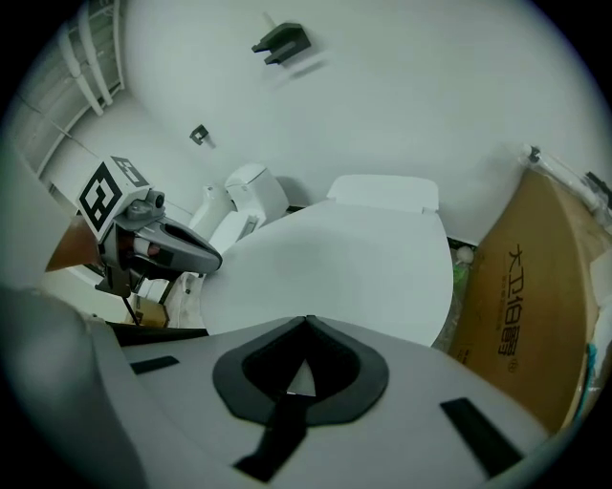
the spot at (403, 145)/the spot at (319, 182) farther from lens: the spot at (319, 182)
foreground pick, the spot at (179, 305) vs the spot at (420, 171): the spot at (420, 171)
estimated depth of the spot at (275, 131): 665 mm
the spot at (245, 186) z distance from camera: 760 mm
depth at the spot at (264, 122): 639 mm
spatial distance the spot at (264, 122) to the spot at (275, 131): 85 mm
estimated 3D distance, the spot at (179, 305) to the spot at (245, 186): 1894 mm
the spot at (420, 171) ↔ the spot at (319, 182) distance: 571 mm
